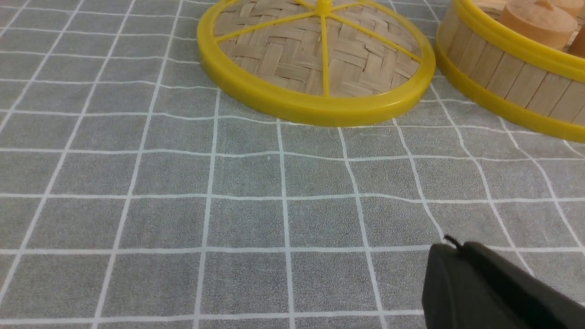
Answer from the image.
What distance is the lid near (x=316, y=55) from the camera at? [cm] 34.5 cm
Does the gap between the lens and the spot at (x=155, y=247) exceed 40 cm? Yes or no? no
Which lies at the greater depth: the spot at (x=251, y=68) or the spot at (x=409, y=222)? the spot at (x=251, y=68)
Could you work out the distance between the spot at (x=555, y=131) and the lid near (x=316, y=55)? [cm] 20.9 cm
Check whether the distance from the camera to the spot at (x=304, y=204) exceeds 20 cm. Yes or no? yes
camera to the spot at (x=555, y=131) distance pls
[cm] 34.6 cm
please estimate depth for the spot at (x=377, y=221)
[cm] 26.5 cm
